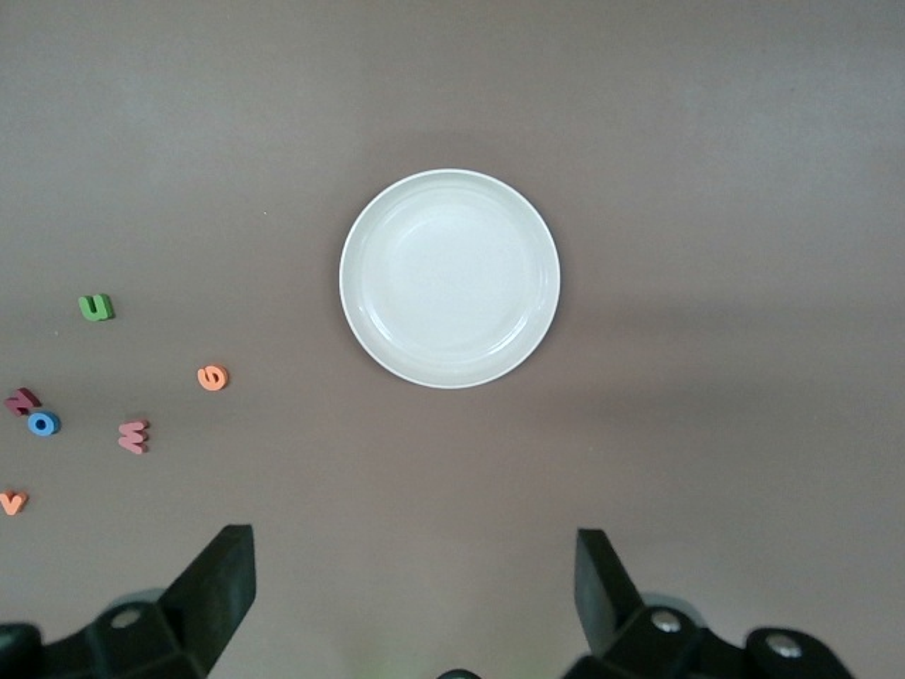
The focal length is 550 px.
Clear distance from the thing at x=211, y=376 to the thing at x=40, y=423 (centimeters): 15.3
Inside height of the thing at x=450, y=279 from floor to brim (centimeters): 1.9
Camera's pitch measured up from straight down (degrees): 15
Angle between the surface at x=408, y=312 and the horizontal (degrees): 2
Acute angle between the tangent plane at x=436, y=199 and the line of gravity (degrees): 69
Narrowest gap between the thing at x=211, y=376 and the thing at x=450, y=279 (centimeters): 13.8
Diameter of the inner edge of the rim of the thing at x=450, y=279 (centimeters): 18.7
